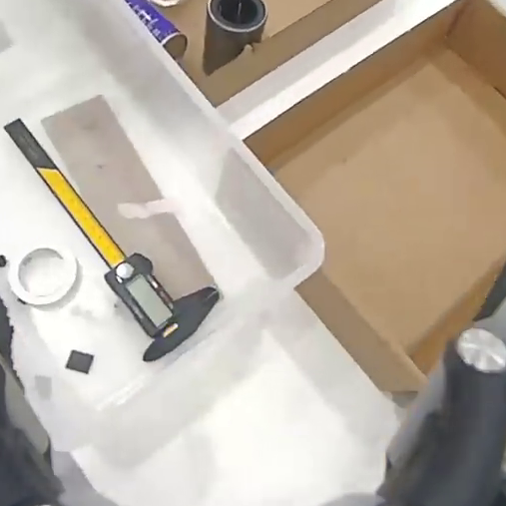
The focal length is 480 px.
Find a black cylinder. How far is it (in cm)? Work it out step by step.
Position in the image: (236, 11)
Opposite edges: (206, 29), (262, 34)
Size in pixels = √((262 − 206)² + (34 − 29)²) = 56 px
Actual size ≈ 4.6 cm
Distance = focal length × actual size ÷ size in pixels = 480 × 4.6 ÷ 56 = 39.4 cm
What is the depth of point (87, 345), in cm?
35.1
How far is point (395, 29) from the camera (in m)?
0.506
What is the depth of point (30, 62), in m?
0.411
